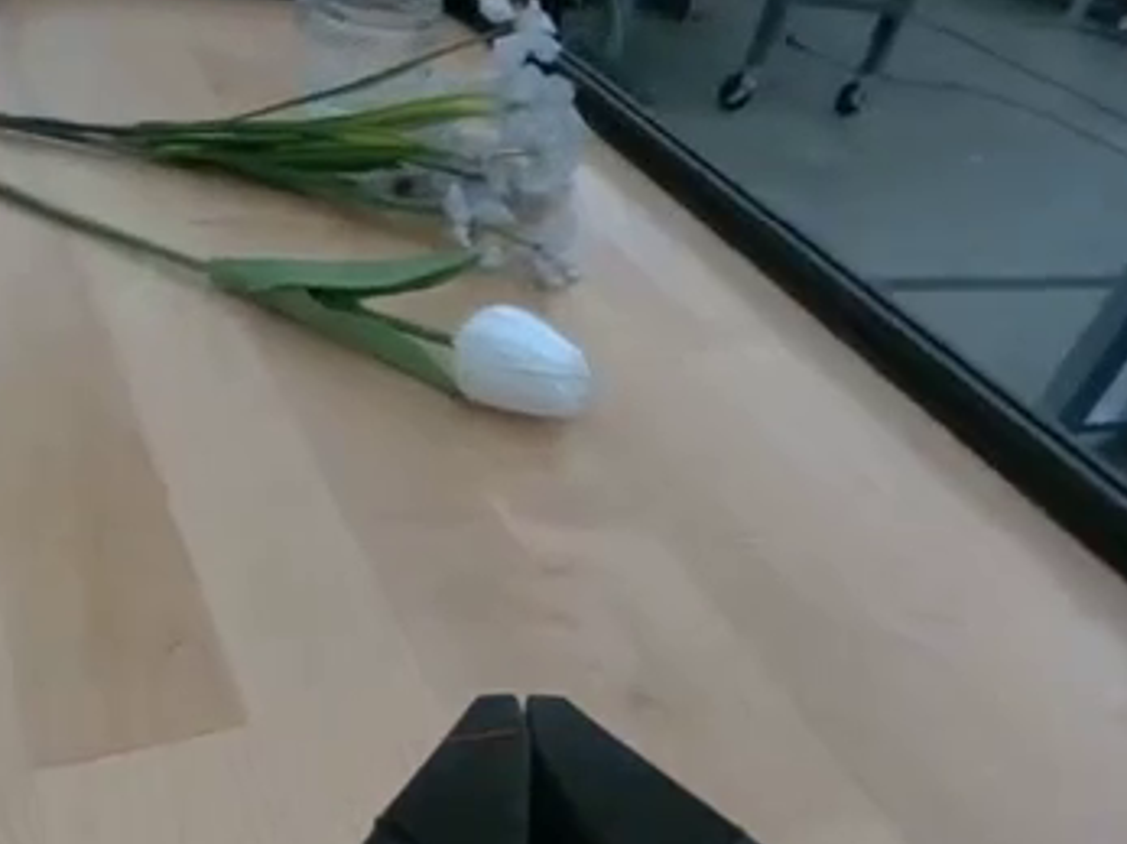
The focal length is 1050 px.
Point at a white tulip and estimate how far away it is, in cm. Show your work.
Pixel: (518, 358)
Opposite edges: (454, 351), (589, 370)
Apparent size = √((589 - 454)² + (370 - 351)²) = 136 px
Physical size ≈ 4.5 cm
Depth = focal length · physical size / apparent size = 1050 · 4.5 / 136 = 34.7 cm
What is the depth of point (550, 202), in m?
0.45
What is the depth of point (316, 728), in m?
0.24
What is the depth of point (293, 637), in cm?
26.2
